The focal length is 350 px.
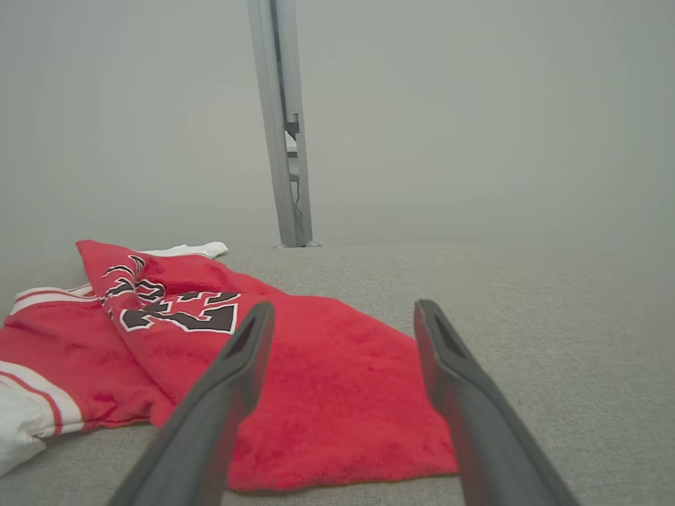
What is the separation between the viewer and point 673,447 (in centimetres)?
19.2

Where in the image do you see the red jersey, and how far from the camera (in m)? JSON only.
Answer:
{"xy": [325, 393], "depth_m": 0.209}

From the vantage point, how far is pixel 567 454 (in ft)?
0.629

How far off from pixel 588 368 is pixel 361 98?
53.6cm

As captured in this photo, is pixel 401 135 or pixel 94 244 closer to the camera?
pixel 94 244

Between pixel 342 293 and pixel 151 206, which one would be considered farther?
pixel 151 206

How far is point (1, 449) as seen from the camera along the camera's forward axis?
0.177 m

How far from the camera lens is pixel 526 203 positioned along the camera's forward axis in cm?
69.5

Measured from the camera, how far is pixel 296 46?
1.933 ft

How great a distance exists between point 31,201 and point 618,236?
4.087 feet

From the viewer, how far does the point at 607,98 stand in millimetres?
595

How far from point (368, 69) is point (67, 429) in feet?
2.017

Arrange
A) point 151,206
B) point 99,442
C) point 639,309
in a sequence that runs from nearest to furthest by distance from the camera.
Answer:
point 99,442, point 639,309, point 151,206

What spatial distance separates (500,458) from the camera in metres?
0.060

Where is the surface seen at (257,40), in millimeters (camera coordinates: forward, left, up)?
(586, 135, 360)

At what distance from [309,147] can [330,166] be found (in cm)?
5.3

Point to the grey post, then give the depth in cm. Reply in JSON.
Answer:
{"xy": [277, 126], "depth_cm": 65.1}

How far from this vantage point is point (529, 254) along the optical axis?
0.419 meters

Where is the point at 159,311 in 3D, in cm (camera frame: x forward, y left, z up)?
(26.2, 13.3, -4.4)
